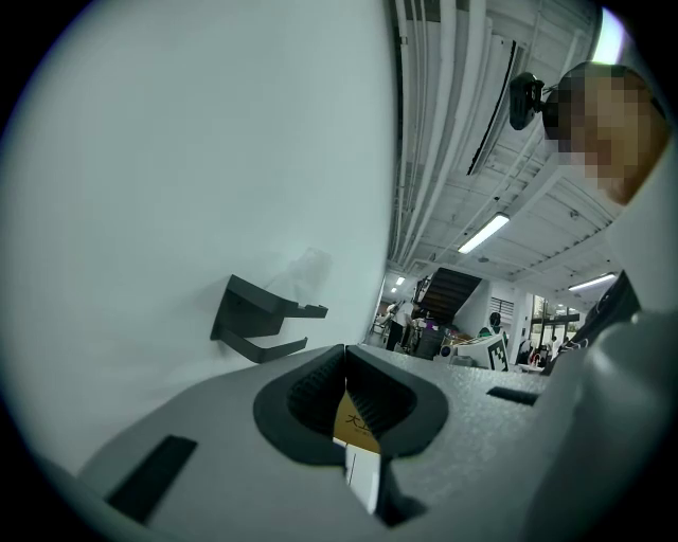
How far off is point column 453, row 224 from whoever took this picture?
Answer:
I'd say 93.2 in.
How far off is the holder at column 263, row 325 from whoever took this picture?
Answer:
I'd say 10.9 in.
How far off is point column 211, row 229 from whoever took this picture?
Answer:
I'd say 5.9 in.
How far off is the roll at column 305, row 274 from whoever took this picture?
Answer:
I'd say 10.7 in.
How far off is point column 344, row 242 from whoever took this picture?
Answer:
I'd say 23.8 in.
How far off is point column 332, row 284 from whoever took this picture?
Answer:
I'd say 23.2 in.
